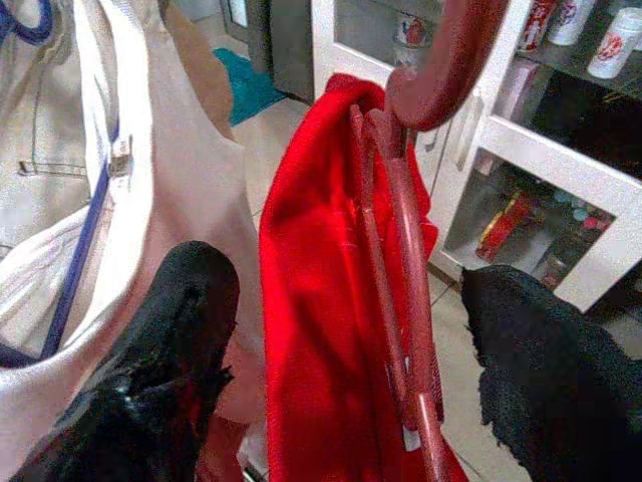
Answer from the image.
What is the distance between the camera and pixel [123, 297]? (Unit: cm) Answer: Around 19.3 cm.
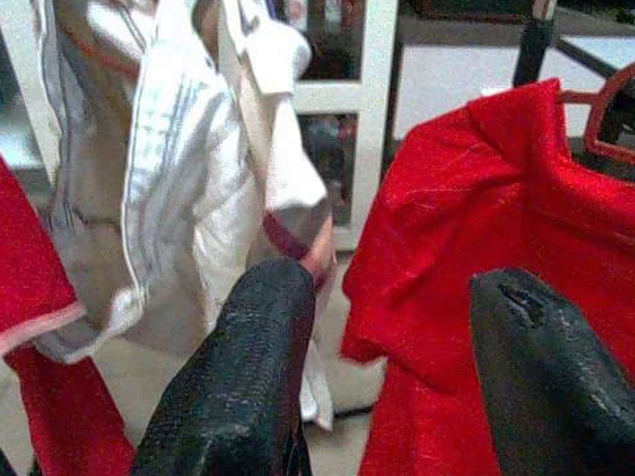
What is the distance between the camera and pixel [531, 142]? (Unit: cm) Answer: Around 30.3 cm.
